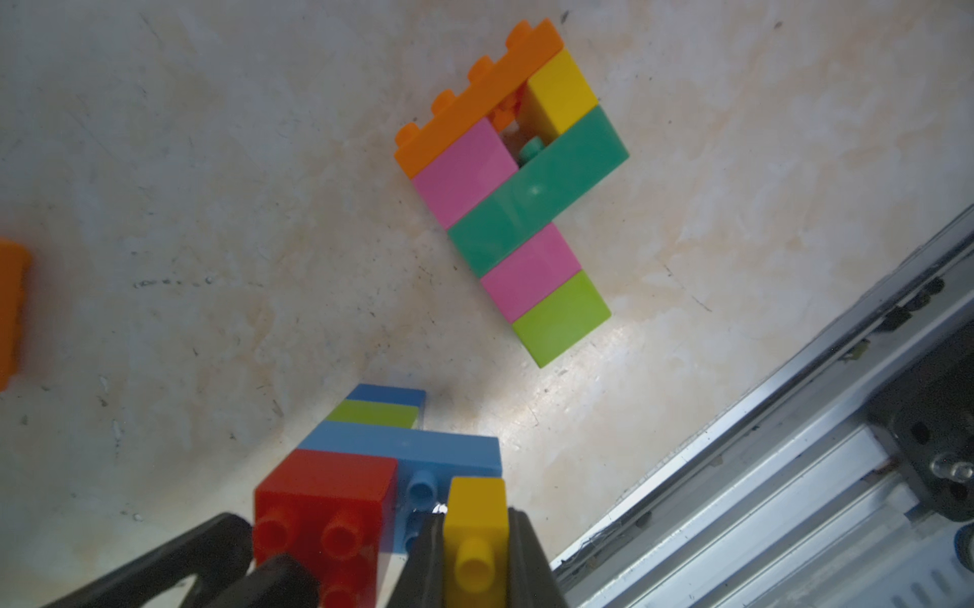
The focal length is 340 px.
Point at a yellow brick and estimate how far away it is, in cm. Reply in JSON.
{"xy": [475, 524], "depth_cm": 7.5}
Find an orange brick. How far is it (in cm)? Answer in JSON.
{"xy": [488, 98], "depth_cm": 10.8}
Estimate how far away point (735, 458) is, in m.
0.167
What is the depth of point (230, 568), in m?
0.101
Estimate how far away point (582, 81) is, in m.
0.107
